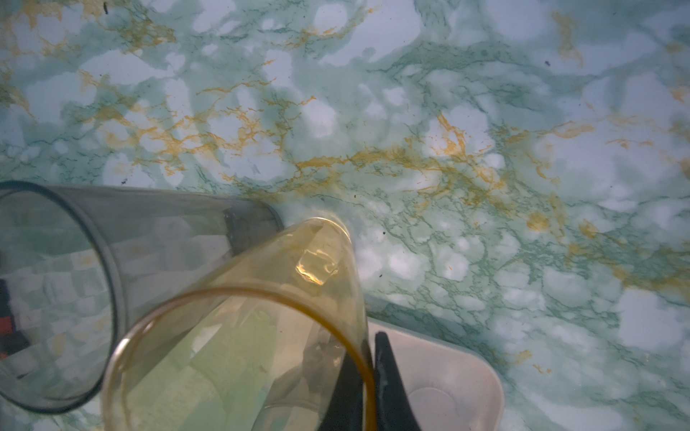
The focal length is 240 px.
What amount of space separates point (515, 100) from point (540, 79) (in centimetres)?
2.1

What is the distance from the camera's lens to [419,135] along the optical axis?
0.638ft

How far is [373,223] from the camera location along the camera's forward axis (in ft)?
0.677

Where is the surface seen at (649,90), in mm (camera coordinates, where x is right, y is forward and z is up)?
(199, 167, 78)

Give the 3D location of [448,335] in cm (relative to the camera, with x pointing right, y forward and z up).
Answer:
(7.0, 20.3, -10.0)

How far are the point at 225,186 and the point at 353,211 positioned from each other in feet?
0.413

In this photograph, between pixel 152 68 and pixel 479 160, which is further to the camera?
pixel 152 68

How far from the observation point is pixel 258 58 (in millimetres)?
212

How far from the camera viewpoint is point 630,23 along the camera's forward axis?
6.54 inches

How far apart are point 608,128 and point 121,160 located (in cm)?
42.8

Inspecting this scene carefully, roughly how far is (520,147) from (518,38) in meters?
0.074

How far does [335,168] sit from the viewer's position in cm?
20.8

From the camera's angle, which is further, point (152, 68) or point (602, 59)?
point (152, 68)

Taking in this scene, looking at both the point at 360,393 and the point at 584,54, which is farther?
the point at 584,54

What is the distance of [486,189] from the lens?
0.622 ft

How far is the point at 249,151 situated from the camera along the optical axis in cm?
22.0

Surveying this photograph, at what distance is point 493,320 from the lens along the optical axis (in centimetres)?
19.6
